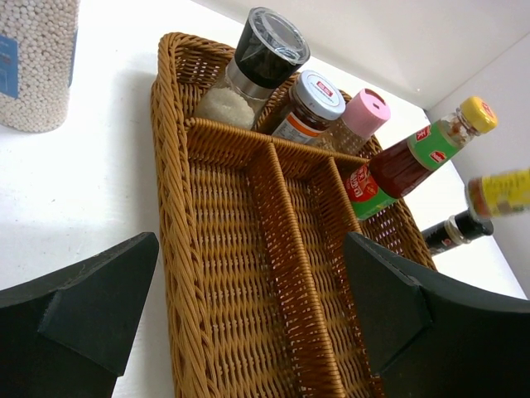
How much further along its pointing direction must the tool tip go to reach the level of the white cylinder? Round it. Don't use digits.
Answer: Twelve centimetres
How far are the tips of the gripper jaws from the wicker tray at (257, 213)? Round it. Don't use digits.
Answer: Eighteen centimetres
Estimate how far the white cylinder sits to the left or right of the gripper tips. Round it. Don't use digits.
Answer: Thirteen centimetres left
